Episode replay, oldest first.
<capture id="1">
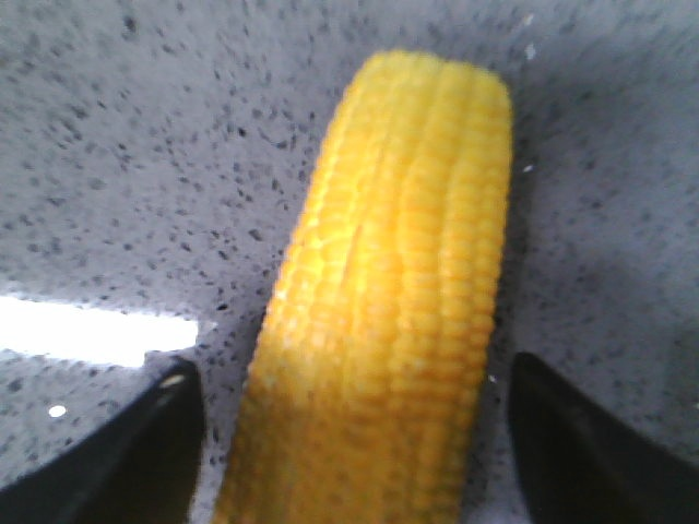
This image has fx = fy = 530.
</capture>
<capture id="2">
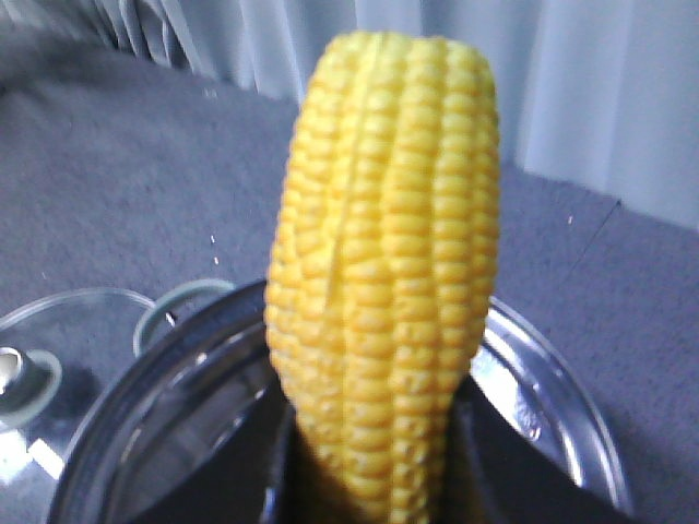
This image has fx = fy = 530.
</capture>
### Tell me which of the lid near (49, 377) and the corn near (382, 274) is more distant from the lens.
The lid is deeper.

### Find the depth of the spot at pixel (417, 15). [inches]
19.1 inches.

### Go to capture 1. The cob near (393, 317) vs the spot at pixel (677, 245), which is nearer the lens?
The cob near (393, 317) is closer to the camera.

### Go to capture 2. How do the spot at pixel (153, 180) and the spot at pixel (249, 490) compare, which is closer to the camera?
The spot at pixel (249, 490) is closer to the camera.

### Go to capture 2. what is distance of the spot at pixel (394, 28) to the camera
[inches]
Its depth is about 19.9 inches.

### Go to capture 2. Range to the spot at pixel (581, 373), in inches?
Maybe 15.4 inches.

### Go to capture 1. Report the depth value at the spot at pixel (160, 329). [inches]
Maybe 5.5 inches.

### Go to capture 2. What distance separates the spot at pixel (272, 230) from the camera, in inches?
Looks like 22.1 inches.

